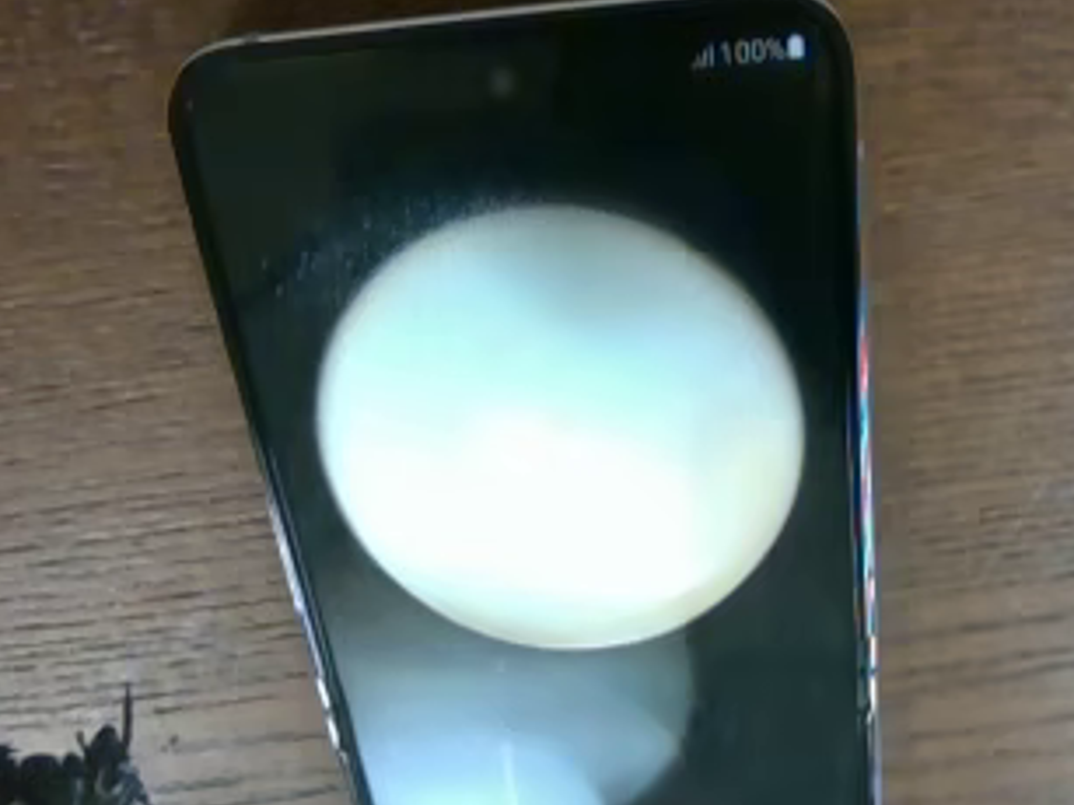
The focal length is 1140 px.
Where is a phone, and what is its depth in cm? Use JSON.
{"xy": [526, 194], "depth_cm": 11.9}
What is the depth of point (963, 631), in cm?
15.1
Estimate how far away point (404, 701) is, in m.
0.147
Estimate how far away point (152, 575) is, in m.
0.148
